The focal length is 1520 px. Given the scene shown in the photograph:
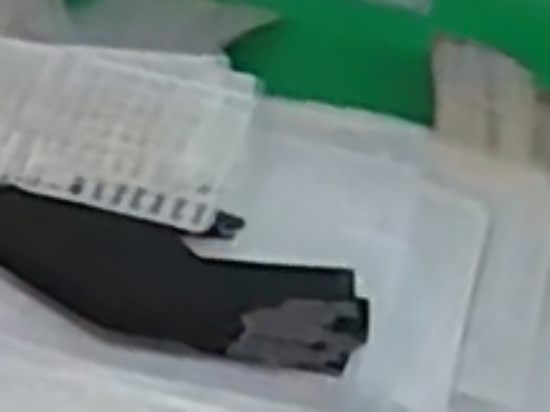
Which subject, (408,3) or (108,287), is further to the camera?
(408,3)

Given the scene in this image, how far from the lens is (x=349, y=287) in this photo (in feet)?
2.003

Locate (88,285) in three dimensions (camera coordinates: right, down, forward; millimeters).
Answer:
(-76, 32, 616)

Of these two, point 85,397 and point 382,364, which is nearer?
point 85,397

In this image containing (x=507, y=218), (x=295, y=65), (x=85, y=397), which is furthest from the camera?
(x=295, y=65)

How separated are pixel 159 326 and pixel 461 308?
0.433 ft

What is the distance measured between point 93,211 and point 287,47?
0.887 ft

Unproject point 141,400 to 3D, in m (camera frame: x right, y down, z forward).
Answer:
(-0.049, 0.072, 0.565)

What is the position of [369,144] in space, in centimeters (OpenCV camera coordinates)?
(4.1, -2.7, 66.3)

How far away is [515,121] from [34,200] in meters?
0.233

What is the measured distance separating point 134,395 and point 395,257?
137 millimetres

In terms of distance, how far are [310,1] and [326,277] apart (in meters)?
0.284

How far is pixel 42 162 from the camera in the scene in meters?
0.630

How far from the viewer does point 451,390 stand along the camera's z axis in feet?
2.105

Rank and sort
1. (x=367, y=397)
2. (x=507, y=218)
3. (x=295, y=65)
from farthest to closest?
(x=295, y=65) → (x=507, y=218) → (x=367, y=397)

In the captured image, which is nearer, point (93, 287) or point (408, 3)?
point (93, 287)

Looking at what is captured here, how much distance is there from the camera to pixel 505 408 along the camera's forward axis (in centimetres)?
65.0

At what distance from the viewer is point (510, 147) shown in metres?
0.703

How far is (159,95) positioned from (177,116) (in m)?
0.015

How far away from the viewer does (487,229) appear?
67.2 cm

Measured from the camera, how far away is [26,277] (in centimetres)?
61.8

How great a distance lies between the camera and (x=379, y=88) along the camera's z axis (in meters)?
0.874

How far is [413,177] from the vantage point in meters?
0.662
